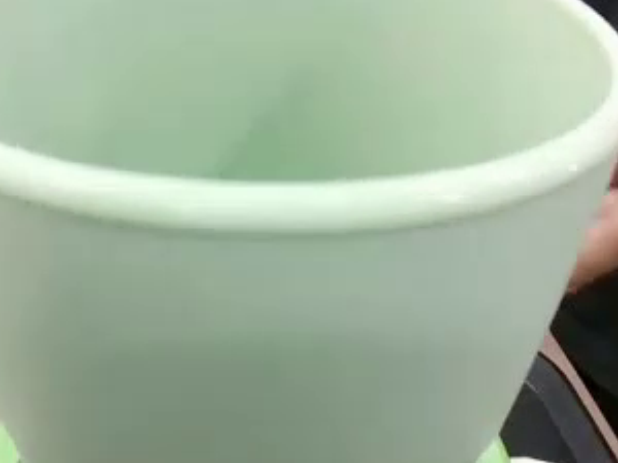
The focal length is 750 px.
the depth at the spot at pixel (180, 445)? 7cm
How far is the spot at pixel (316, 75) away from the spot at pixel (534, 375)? 34cm
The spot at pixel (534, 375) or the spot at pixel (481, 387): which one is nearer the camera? The spot at pixel (481, 387)
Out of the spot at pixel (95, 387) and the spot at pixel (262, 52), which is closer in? The spot at pixel (95, 387)
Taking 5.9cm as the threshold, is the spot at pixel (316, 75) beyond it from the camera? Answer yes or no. Yes
